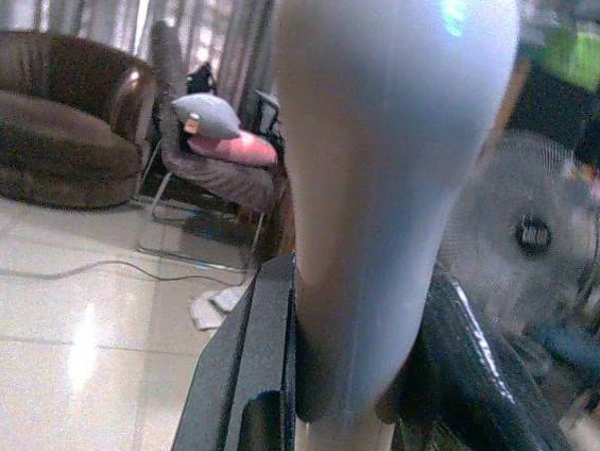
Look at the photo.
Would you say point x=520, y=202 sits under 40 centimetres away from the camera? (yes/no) No.
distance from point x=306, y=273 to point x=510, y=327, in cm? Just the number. 97.8
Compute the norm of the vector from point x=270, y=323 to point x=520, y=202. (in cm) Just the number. 91.5
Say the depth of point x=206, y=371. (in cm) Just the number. 6.5
